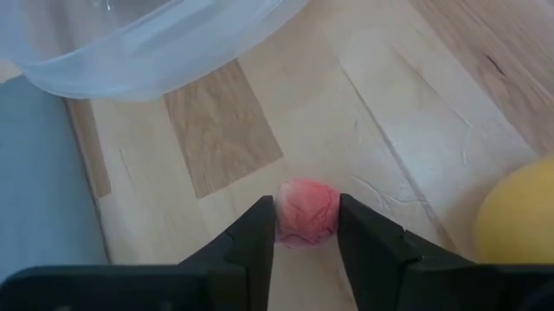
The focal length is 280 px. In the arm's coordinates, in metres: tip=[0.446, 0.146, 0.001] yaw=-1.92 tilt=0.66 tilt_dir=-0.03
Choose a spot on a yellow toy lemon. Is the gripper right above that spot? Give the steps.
Yellow toy lemon: pixel (514, 227)
Spot straight below the gripper: (305, 204)
Error right in the picture ≈ 0.060 m
Error up in the picture ≈ -0.009 m
Picture right, in the arm's axes = (cos(yaw), sin(yaw)) = (cos(-1.92), sin(-1.92)) = (-0.342, -0.940)
Picture up, in the arm's axes = (-sin(yaw), cos(yaw)) = (0.940, -0.342)
Move = error right × picture right + error up × picture up = 0.060 × (-0.342, -0.940) + (-0.009) × (0.940, -0.342) = (-0.029, -0.053) m
Target = tip + move = (0.446, 0.146) + (-0.029, -0.053) = (0.417, 0.093) m
Length of the move = √((-0.029)² + (-0.053)²) = 0.060 m
Lined up (within 0.02 m)? 0.060 ≥ 0.02, so no
